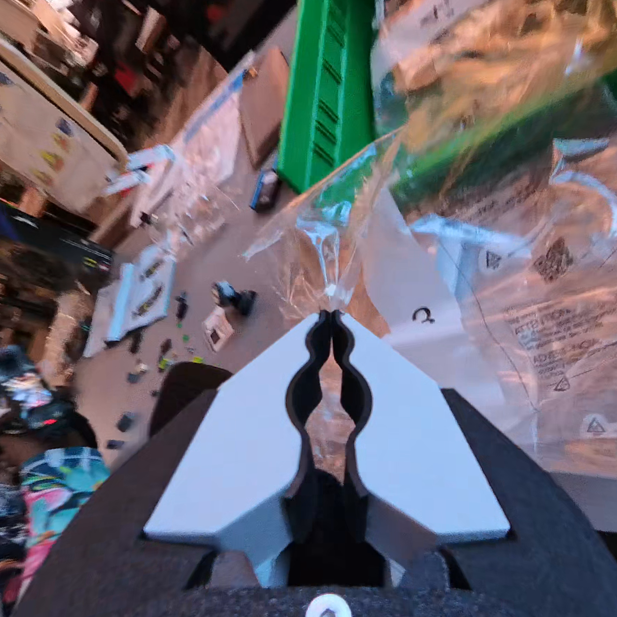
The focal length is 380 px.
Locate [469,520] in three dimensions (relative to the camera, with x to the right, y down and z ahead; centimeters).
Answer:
(2.8, 3.8, 5.9)

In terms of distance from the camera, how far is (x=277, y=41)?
70.8 centimetres

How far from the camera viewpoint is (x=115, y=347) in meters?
0.797

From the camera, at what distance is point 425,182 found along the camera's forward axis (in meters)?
0.240

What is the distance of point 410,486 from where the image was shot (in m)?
0.066

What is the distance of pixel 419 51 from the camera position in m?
0.333

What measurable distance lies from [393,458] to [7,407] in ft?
1.868

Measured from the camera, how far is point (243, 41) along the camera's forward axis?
1547 mm

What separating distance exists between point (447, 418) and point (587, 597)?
0.131 ft

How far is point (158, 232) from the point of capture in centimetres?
72.0

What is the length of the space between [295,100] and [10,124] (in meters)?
0.703

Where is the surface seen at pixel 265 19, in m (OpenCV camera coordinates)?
(-0.130, -0.977, 1.482)

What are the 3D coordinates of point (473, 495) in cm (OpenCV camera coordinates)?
(3.1, 3.5, 6.4)

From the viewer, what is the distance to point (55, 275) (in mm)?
1014

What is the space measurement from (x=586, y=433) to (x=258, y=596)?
16.4cm

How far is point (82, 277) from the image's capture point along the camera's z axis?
3.311ft
